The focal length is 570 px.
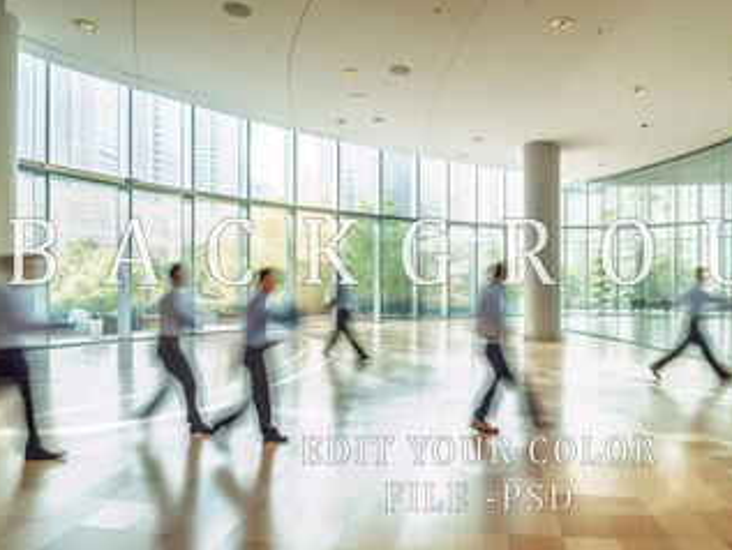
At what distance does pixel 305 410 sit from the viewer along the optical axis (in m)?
7.10

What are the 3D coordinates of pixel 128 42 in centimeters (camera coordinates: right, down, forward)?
(-321, -328, 895)

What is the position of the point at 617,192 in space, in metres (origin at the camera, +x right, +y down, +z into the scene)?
(7.14, -2.34, 14.92)

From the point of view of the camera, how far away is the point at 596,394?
24.3 ft

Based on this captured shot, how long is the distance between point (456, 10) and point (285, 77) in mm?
3733

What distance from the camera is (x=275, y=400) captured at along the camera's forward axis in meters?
7.74

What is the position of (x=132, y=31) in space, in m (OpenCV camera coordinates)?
(-3.00, -3.29, 8.54)

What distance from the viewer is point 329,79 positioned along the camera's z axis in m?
9.61

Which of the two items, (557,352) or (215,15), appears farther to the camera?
(557,352)

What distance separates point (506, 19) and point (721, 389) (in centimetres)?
602

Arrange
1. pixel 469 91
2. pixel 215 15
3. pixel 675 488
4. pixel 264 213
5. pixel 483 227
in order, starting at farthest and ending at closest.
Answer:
1. pixel 483 227
2. pixel 264 213
3. pixel 469 91
4. pixel 215 15
5. pixel 675 488

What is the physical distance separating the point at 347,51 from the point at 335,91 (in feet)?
5.80

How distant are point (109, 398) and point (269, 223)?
33.2ft

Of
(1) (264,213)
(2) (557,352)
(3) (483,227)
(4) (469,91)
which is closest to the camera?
(4) (469,91)

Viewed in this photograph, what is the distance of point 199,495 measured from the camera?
4510 mm

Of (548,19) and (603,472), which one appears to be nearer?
(603,472)

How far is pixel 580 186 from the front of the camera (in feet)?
55.0

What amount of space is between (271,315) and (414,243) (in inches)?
511

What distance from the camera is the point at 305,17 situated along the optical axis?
7456mm

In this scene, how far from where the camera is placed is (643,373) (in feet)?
29.5

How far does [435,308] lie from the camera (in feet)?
69.2

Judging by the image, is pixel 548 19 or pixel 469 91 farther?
pixel 469 91

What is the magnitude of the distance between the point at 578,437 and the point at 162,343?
14.1 feet
